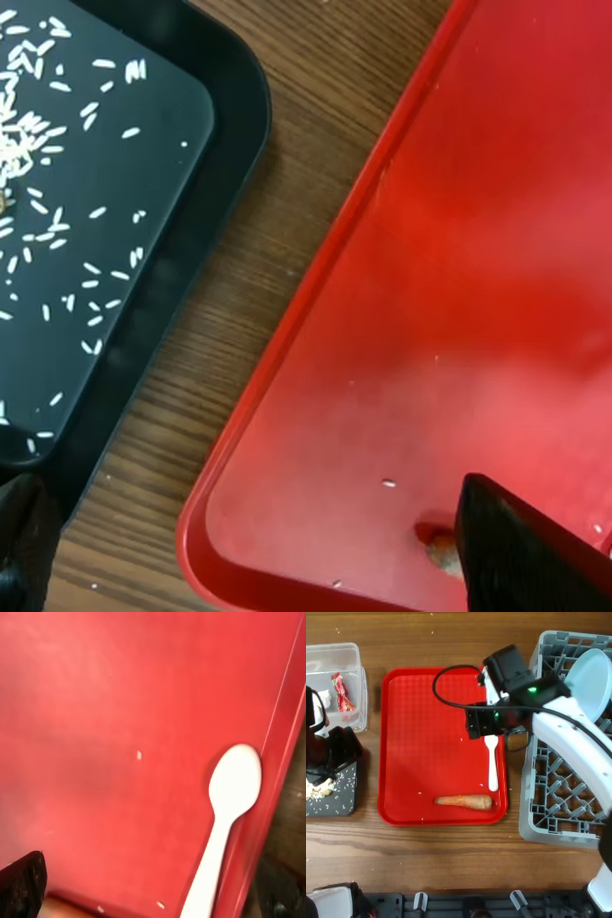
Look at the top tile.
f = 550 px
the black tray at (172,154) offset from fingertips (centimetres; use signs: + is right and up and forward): (-3.0, +3.5, +13.0)
